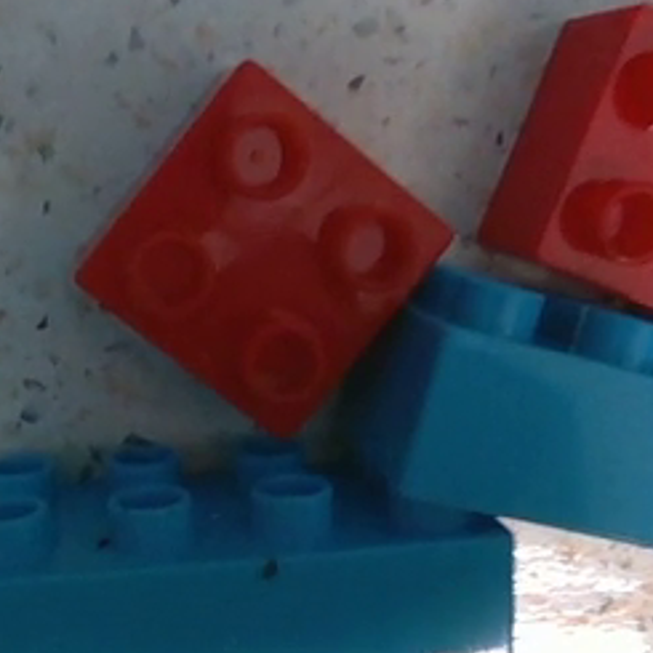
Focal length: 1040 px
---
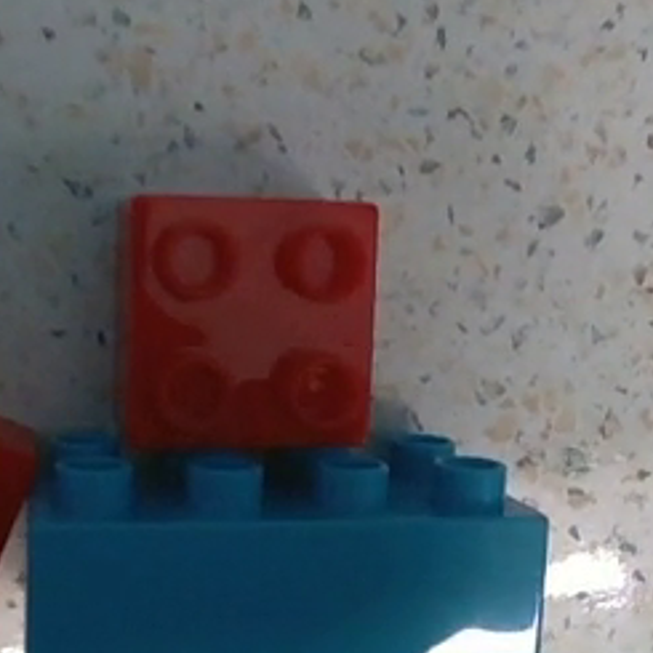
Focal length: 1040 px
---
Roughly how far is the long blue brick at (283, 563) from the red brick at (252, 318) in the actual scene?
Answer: About 3.0 cm.
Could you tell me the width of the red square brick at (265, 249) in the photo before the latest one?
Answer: About 3.1 cm.
